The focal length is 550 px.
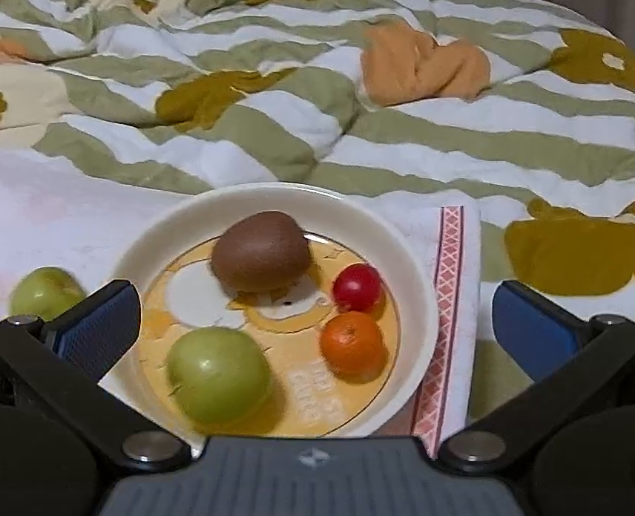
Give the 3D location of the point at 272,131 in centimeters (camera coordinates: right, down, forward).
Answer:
(-5.9, -16.6, 71.2)

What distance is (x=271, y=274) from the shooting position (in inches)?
13.33

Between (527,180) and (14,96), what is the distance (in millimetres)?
808

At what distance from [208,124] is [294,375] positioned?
525 mm

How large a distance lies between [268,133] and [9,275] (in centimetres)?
41.9

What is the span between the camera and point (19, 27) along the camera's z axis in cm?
92.7

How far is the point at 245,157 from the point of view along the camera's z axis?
2.227 ft

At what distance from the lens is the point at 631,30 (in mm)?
1099

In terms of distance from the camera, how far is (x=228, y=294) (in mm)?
358

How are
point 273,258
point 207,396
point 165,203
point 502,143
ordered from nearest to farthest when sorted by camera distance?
point 207,396 → point 273,258 → point 165,203 → point 502,143

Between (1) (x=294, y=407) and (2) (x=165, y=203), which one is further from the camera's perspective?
(2) (x=165, y=203)

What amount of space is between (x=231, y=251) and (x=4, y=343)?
0.26 metres

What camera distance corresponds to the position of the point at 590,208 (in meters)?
0.66

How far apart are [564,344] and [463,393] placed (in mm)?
220

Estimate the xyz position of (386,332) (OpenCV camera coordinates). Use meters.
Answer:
(0.042, 0.046, 0.336)

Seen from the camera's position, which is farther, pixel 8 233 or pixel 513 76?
pixel 513 76

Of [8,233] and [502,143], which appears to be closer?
[8,233]

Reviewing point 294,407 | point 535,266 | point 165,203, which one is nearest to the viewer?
point 294,407

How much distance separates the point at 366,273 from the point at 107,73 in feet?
2.40

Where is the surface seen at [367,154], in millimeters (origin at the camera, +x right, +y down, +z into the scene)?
(70, -143, 762)

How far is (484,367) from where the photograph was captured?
465mm

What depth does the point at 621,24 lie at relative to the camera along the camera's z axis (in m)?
1.13

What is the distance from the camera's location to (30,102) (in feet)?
2.60
